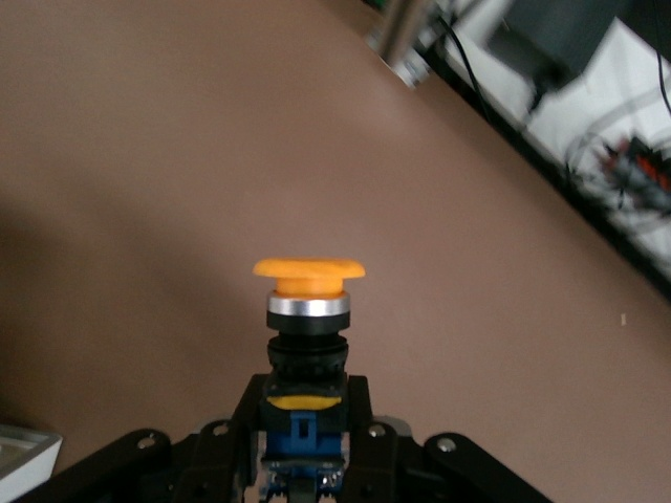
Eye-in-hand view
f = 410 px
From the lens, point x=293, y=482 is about 123 mm away.
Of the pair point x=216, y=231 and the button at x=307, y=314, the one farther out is point x=216, y=231.
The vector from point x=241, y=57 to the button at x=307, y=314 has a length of 449 mm.
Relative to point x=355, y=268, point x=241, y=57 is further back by 341 mm.
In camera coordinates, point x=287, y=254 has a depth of 471 mm.
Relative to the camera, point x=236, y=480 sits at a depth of 101 mm.
